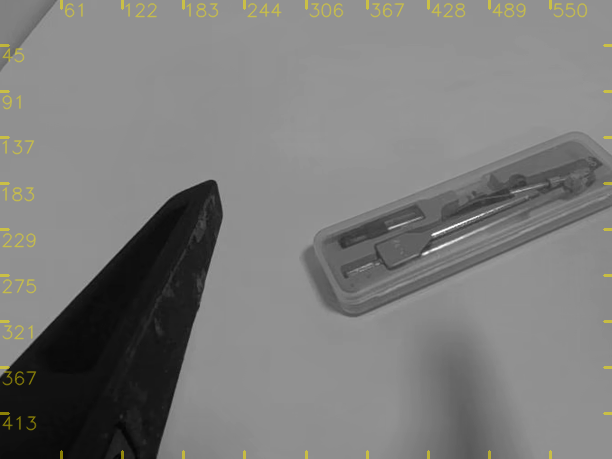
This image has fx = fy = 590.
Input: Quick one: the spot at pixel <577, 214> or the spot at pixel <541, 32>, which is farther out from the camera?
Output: spot at pixel <541, 32>
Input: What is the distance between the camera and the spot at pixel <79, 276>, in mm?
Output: 310
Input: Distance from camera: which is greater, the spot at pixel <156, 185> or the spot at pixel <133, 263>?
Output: spot at pixel <156, 185>
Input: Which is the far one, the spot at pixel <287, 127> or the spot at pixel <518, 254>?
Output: spot at pixel <287, 127>
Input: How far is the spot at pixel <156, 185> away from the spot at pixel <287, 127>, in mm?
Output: 82
